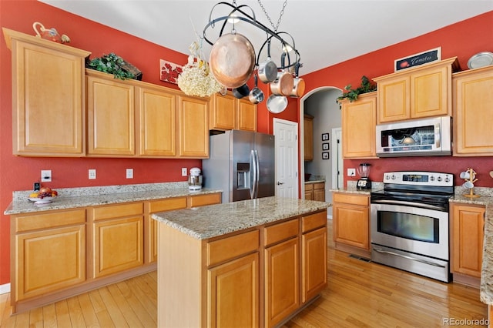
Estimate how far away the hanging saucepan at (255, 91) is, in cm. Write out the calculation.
Opposite edges: (254, 75), (263, 100)
Real size ≈ 25.2 cm
Size in the image = √((263 - 254)² + (100 - 75)²) = 27 px
Focal length ≈ 230 px
Depth = focal length × real size / size in the image = 230 × 25.2 / 27 = 214.7 cm
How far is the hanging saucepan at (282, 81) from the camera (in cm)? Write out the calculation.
Opposite edges: (283, 69), (283, 96)
Real size ≈ 22.3 cm
Size in the image = 96 - 69 = 27 px
Depth = focal length × real size / size in the image = 230 × 22.3 / 27 = 190.0 cm
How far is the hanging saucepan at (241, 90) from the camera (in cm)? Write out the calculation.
Opposite edges: (233, 95), (249, 88)
Real size ≈ 15.2 cm
Size in the image = √((249 - 233)² + (95 - 88)²) = 17 px
Depth = focal length × real size / size in the image = 230 × 15.2 / 17 = 205.6 cm
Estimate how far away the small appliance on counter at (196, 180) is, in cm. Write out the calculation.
Opposite edges: (195, 167), (195, 190)
Real size ≈ 36.3 cm
Size in the image = 190 - 167 = 23 px
Depth = focal length × real size / size in the image = 230 × 36.3 / 23 = 363.0 cm
